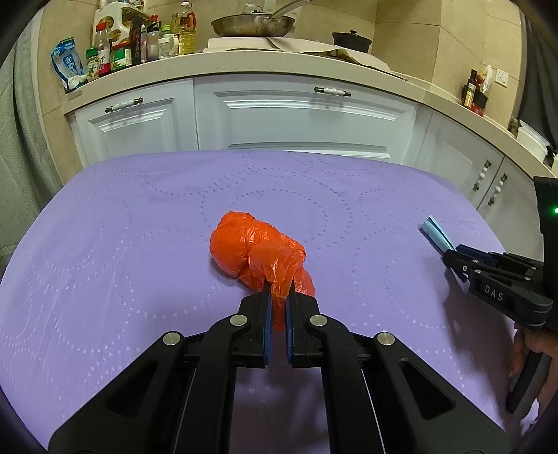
From where this photo was taken, how far away is the spot at (365, 333)?
Approx. 134 mm

Let me check the distance from the bag at (256, 253) to the spot at (325, 238).
Approx. 93 mm

Can you tell if the spot at (155, 288) is more than 200 mm away from the camera? True or false?
False

